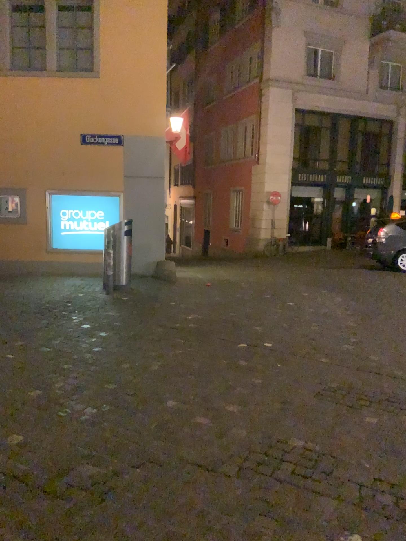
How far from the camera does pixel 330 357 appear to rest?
442 centimetres

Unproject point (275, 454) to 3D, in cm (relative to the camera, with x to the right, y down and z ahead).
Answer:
(44, 114, 271)

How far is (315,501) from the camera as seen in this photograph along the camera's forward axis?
7.50ft

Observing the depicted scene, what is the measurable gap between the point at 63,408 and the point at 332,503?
6.45 feet

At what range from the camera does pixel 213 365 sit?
4.21 m

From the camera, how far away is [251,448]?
9.10 ft

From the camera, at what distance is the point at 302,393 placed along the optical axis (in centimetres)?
359

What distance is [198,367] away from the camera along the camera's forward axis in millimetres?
4145

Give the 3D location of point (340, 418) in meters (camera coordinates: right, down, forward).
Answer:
(0.97, 1.08, 3.16)

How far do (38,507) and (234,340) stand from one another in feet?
9.84

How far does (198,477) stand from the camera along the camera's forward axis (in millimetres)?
2477

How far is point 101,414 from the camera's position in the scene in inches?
126

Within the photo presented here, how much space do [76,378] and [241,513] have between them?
6.89ft

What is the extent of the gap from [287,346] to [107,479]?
271 cm

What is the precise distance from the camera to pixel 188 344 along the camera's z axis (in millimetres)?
4836

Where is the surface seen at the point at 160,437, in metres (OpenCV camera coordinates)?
(-0.27, 1.11, 2.90)
